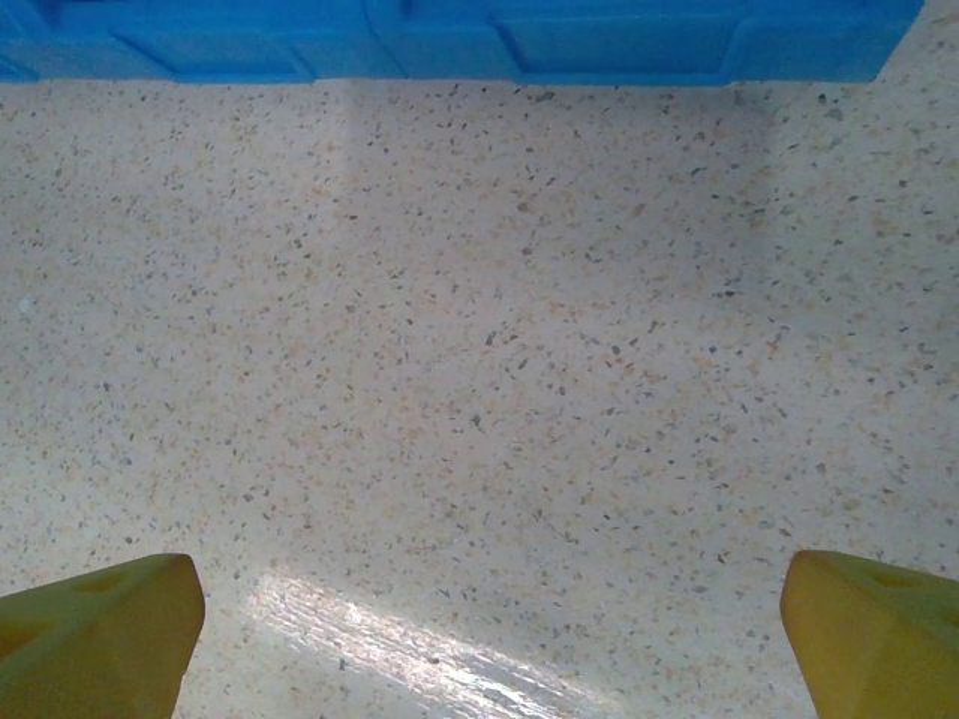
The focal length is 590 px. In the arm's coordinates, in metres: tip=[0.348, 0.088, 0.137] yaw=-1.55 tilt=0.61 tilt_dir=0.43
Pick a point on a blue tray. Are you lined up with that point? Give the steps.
Blue tray: at (201, 41)
Going straight down, the gripper lands at: (583, 492)
Error right in the picture ~ -0.130 m
Error up in the picture ~ 0.167 m
Picture right, in the arm's axes = (cos(yaw), sin(yaw)) = (cos(-1.55), sin(-1.55)) = (0.021, -1.000)
Picture up, in the arm's axes = (-sin(yaw), cos(yaw)) = (1.000, 0.021)
Move = error right * picture right + error up * picture up = -0.130 * (0.021, -1.000) + 0.167 * (1.000, 0.021) = (0.164, 0.134) m
New position = tip + move = (0.348, 0.088) + (0.164, 0.134) = (0.512, 0.222) m
Length of the move = sqrt(0.164**2 + 0.134**2) = 0.212 m
Lined up (within 0.02 m)? 0.212 >= 0.02, so no
